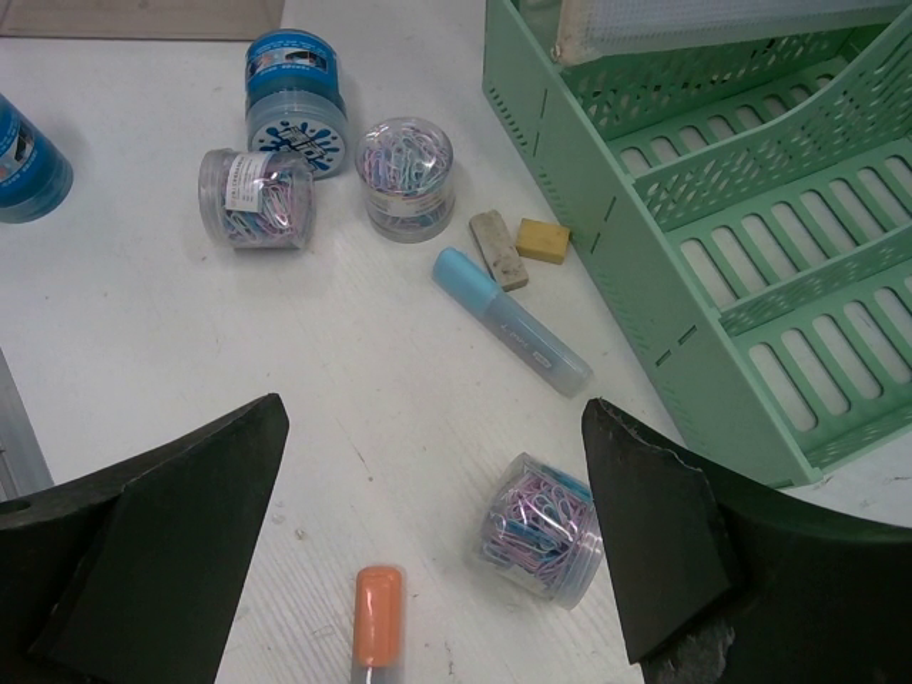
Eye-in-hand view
Which edge of the image, left or right, should be trimmed inward to remove the blue jar at (295, 106) while keeping the blue marker at (466, 284)? left
Viewing this photo on a small screen that starts at the top and scrolls down, which of the blue jar at (295, 106) or the blue marker at (466, 284) comes into view first? the blue jar
If the photo were rotated 180 degrees, which side of the blue marker at (466, 284) would the blue jar at (295, 106) be on, left or right? right
